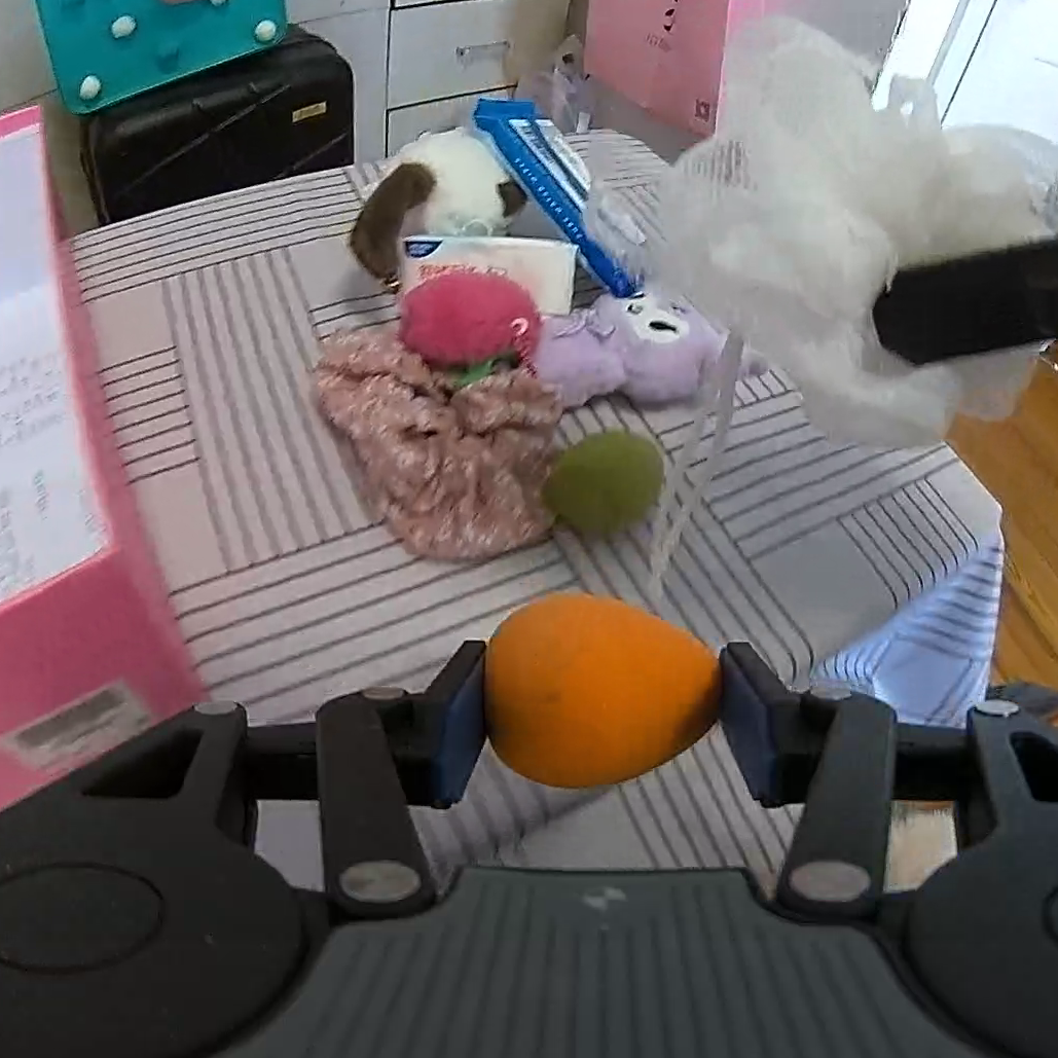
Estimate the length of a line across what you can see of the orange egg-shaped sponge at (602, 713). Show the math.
True span ~ 3.5 cm
Edge pixels: (602, 597), (602, 785)
Span in the image = 785 - 597 = 188 px
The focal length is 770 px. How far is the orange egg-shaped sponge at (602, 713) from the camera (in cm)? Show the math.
Depth = focal length * true span / span in the image = 770 * 3.5 / 188 = 14.3 cm
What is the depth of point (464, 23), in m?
1.087
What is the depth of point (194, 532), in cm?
27.8
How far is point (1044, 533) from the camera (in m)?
1.284
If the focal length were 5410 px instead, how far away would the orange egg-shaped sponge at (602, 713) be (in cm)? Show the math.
Depth = focal length * true span / span in the image = 5410 * 3.5 / 188 = 100.7 cm
